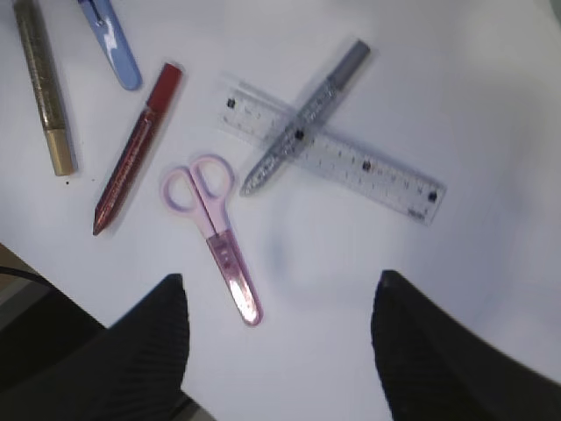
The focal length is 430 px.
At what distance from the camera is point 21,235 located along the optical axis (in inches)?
12.86

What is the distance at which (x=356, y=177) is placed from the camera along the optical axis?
11.74 inches

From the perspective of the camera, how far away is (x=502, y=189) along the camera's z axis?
0.294 metres

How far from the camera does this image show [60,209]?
0.324 metres

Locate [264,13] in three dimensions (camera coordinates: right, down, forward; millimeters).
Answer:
(-13, -128, 305)

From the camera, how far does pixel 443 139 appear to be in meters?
0.296

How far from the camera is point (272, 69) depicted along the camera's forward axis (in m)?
0.306

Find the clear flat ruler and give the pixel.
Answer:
[332,157]

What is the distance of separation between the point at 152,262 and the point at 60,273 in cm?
7.2

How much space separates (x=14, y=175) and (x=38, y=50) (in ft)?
0.310

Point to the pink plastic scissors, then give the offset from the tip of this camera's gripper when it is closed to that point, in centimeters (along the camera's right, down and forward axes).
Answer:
[213, 233], offset (-4.8, 0.3, 18.8)

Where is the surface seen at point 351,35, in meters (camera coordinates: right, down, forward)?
(0.048, -0.110, 0.300)

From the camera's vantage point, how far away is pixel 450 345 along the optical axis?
8.1cm

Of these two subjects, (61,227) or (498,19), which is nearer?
(498,19)

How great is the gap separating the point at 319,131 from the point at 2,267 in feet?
0.913

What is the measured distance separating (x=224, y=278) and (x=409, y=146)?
0.525 ft

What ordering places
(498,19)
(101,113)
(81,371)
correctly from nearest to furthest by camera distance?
(81,371)
(498,19)
(101,113)

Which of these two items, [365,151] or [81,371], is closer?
[81,371]

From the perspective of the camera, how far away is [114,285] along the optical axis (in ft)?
1.053
